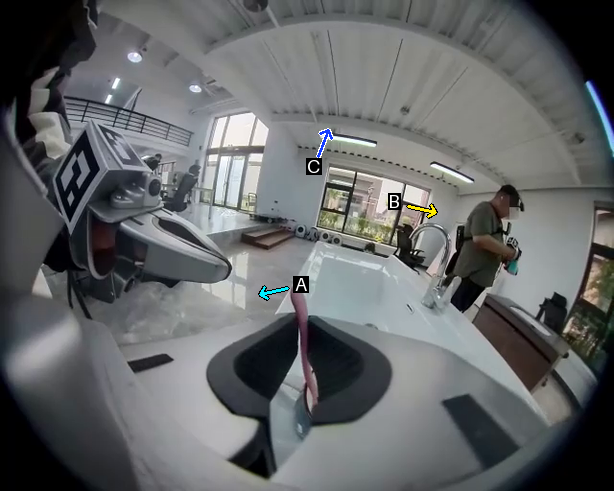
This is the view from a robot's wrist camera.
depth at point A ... 1.41 m
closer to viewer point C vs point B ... point C
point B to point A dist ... 4.84 m
